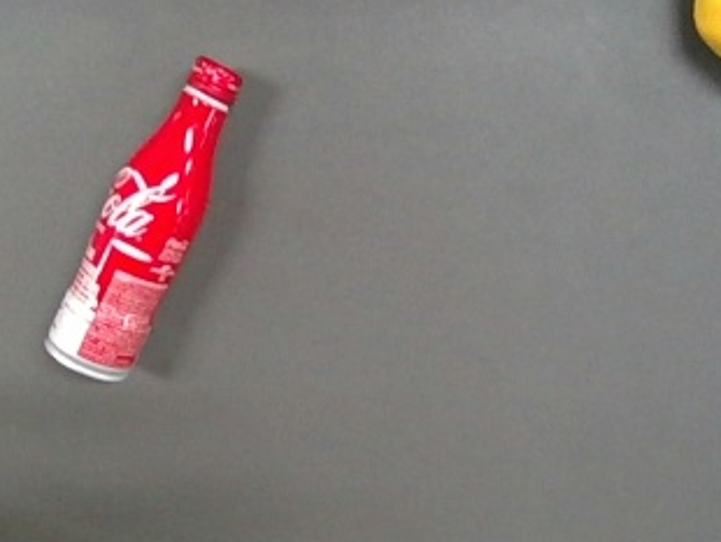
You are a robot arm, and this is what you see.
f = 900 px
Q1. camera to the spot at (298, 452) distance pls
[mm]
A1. Roughly 552 mm

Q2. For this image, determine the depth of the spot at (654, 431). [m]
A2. Roughly 0.557 m

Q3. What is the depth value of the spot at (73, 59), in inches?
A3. Roughly 20.4 in

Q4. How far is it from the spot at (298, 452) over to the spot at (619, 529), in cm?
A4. Roughly 20.9 cm

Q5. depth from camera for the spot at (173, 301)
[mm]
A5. Roughly 538 mm

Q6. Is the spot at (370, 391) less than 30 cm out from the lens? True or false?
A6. False

